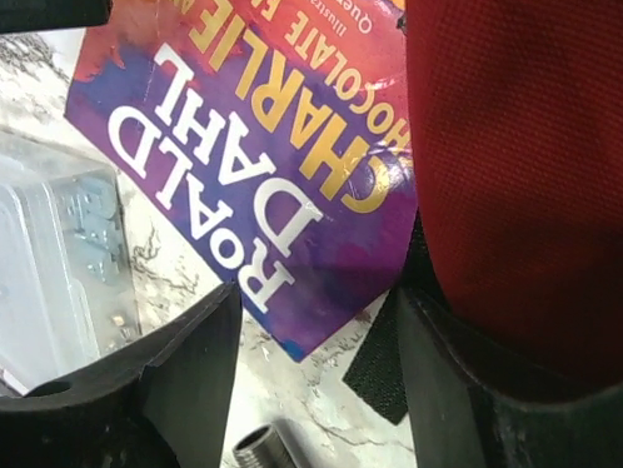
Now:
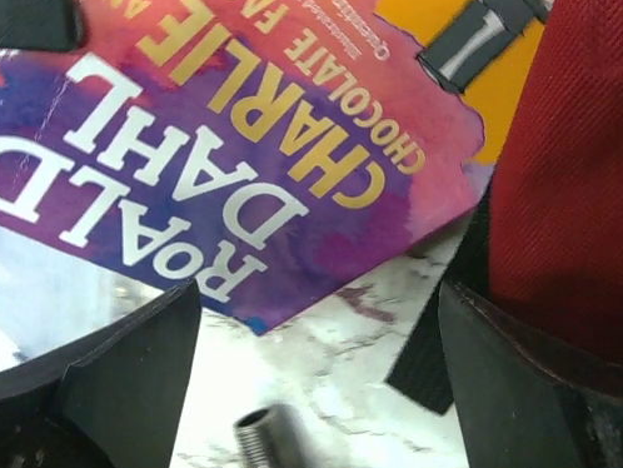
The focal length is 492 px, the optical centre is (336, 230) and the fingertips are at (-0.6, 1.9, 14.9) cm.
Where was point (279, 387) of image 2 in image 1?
[277, 401]
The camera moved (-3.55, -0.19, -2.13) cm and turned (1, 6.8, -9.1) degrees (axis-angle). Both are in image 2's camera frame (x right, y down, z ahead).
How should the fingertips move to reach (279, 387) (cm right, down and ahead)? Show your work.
In image 1: (277, 401)
Lens distortion: small
Corrected for the turn = (277, 401) rotated by (-1, -6.8, 9.1) degrees = (188, 398)
Parallax in x = 188 − 279 = -91 px
Pixels from centre = 188 − 336 = -148 px
Depth = (focal length × move right − pixels from centre × move ahead) ÷ parallax = (492 × (-3.55) − (-148) × (-2.13)) ÷ (-91) = (-1746.6 − 315.24) ÷ (-91) = -2061.84 ÷ (-91) = 22.7 cm
Right of the camera = (x − centre x) × depth ÷ focal length = (279 − 336) × 22.7 ÷ 492 = -2.6 cm
Down from the camera = (y − centre y) × depth ÷ focal length = (387 − 230) × 22.7 ÷ 492 = 7.2 cm
From the fingertips = (right, down, depth) − fingertips = (-2.6, 7.2, 22.7) − (-0.6, 1.9, 14.9) = (-2.0, 5.3, 7.8) cm
Would closing now pinch that exact spot? no
